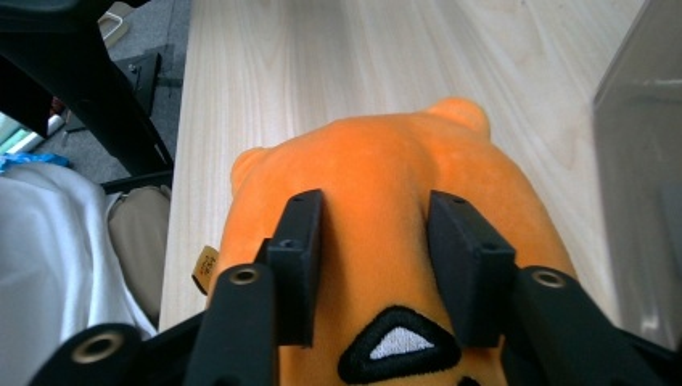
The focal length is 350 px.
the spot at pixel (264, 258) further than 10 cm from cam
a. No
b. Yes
a
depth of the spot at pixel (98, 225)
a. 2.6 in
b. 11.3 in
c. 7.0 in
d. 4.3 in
b
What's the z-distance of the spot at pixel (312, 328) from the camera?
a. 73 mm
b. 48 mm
a
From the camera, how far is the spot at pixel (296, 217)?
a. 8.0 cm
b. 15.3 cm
a
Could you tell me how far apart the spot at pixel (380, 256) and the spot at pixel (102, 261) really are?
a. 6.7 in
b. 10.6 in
b
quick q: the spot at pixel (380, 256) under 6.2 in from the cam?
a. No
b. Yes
b
